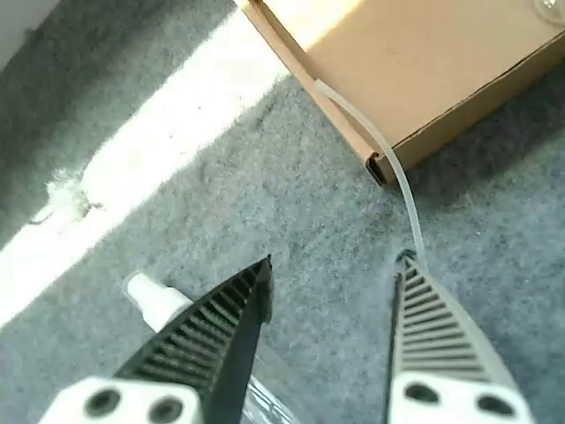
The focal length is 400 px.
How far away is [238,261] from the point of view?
21.5 cm

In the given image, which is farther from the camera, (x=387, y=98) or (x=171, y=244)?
(x=171, y=244)

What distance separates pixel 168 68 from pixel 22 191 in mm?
145

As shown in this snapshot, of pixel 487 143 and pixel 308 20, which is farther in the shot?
pixel 308 20

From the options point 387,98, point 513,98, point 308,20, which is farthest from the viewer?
point 308,20

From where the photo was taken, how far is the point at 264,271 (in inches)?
5.02

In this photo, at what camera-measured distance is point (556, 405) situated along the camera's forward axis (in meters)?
0.152

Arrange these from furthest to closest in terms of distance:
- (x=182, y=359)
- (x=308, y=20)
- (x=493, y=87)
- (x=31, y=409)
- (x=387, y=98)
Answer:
(x=31, y=409)
(x=308, y=20)
(x=387, y=98)
(x=493, y=87)
(x=182, y=359)

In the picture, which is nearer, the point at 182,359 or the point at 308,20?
the point at 182,359

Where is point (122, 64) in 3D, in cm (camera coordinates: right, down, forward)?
(-11.2, -10.3, 28.1)

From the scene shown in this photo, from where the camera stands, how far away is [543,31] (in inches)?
6.99

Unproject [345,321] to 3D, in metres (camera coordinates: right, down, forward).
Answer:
(0.030, 0.052, 0.188)

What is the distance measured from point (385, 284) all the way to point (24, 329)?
24.0 centimetres

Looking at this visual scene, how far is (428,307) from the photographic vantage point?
0.334ft

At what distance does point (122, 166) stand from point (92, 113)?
0.177 feet

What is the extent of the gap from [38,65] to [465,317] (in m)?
0.356

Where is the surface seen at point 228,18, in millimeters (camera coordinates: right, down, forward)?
(-34, -121, 252)

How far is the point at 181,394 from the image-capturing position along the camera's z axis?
76 mm

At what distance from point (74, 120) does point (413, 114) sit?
234 mm

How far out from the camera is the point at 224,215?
0.737 ft

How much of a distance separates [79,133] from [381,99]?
0.211 metres

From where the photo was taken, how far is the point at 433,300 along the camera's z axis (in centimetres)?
10.4

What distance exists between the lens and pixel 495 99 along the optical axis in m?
0.166
